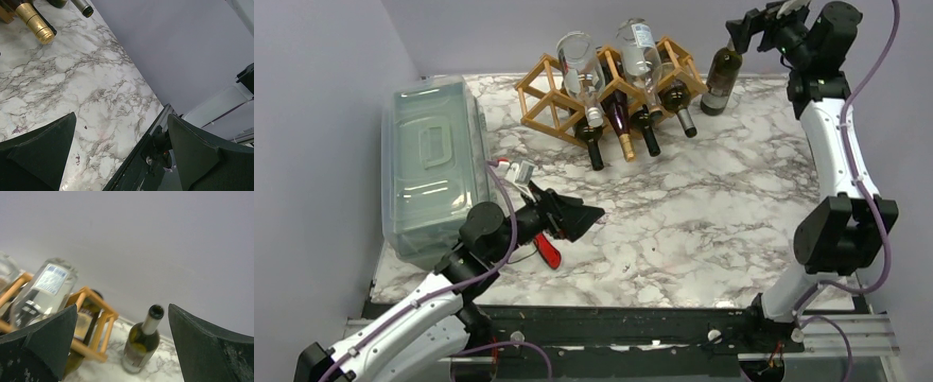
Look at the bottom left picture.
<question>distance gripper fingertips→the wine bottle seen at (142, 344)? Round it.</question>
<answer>22 centimeters</answer>
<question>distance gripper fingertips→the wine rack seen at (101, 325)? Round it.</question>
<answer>26 centimeters</answer>
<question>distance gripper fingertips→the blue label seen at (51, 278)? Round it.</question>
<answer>24 centimeters</answer>
